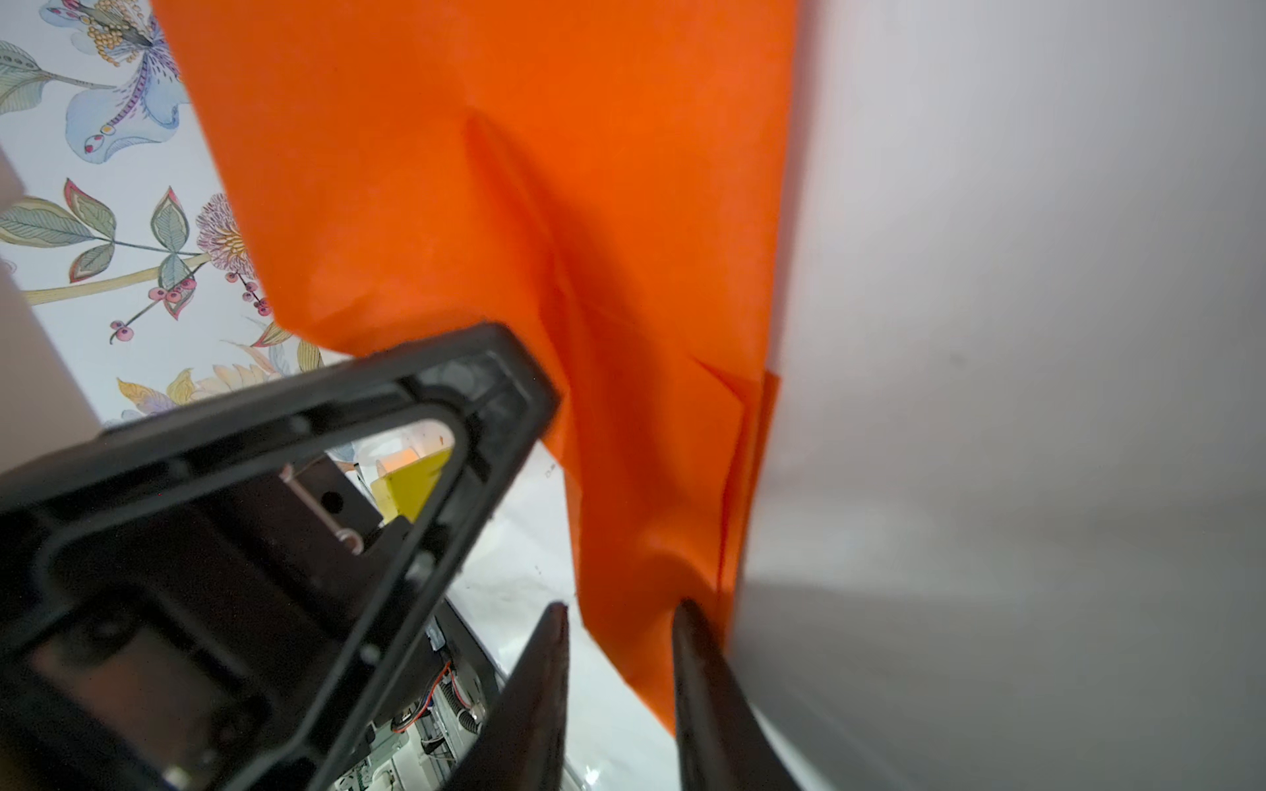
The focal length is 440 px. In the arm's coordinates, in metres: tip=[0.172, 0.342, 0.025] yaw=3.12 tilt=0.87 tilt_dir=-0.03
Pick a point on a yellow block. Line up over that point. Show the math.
Yellow block: at (411, 483)
Going straight down, the gripper lands at: (625, 616)
Error right in the picture: about -0.118 m
Error up in the picture: about -0.032 m (as if seen from straight overhead; perspective puts the point's pixel above the landing spot)
Picture right, in the arm's axes = (cos(yaw), sin(yaw)) = (cos(3.12), sin(3.12)) = (-1.000, 0.022)
Picture up, in the arm's axes = (-sin(yaw), cos(yaw)) = (-0.022, -1.000)
Move = error right * picture right + error up * picture up = -0.118 * (-1.000, 0.022) + (-0.032) * (-0.022, -1.000) = (0.119, 0.029) m
Goal = tip + move = (0.172, 0.342) + (0.119, 0.029) = (0.291, 0.371) m
Length of the move = sqrt(0.119^2 + 0.029^2) = 0.122 m
Lined up before moving (within 0.02 m)? 0.122 >= 0.02, so no
